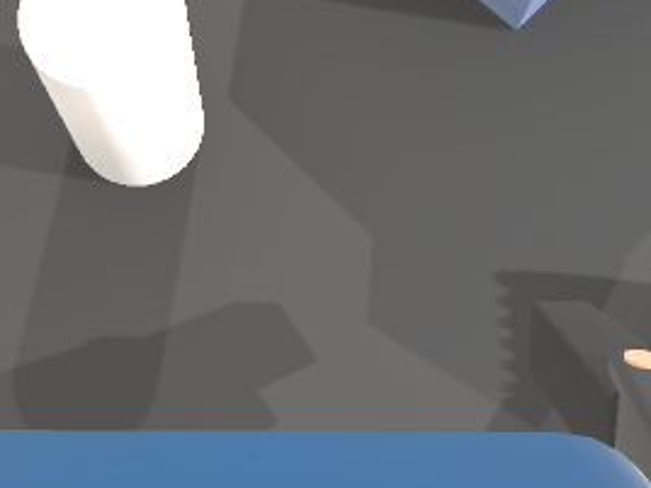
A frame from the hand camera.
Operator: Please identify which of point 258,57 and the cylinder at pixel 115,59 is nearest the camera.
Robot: the cylinder at pixel 115,59
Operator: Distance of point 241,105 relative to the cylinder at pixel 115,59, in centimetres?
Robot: 5.7 centimetres
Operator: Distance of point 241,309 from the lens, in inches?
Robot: 7.5 inches
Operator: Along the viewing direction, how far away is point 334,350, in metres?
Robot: 0.190 metres
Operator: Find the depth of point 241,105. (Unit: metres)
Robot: 0.202 metres
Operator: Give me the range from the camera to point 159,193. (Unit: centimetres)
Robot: 19.6 centimetres
